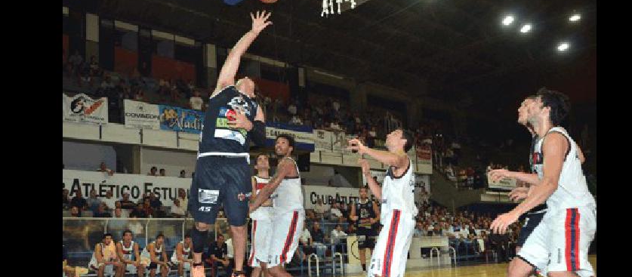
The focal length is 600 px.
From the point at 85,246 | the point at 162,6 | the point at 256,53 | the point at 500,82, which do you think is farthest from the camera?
the point at 500,82

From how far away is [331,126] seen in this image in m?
22.4

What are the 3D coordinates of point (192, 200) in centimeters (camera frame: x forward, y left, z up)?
(463, 95, -48)

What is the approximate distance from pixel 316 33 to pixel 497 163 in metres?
13.1

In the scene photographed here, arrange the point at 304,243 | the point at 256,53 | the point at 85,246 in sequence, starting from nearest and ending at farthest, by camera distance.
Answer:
the point at 85,246 < the point at 304,243 < the point at 256,53

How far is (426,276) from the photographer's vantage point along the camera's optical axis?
41.6ft

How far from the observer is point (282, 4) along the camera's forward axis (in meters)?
19.1

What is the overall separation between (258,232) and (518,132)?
26.2m

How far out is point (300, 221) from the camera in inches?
250

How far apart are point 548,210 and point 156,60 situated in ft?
60.0

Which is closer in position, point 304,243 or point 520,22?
point 304,243

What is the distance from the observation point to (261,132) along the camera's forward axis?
188 inches

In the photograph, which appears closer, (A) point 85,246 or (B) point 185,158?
(A) point 85,246

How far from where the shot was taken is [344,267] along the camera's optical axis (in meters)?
15.2

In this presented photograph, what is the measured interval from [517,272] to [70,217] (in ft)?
28.1

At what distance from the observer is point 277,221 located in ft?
20.7

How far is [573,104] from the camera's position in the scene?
83.0 feet

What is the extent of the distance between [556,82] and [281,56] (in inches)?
484

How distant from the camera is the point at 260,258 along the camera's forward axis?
6182 millimetres

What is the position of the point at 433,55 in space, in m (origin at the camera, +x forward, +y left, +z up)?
(24.75, -4.87, 3.43)

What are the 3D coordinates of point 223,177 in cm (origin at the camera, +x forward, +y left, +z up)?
(459, 70, -30)

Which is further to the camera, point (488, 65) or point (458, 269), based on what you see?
point (488, 65)

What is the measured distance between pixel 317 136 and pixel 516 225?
8616mm
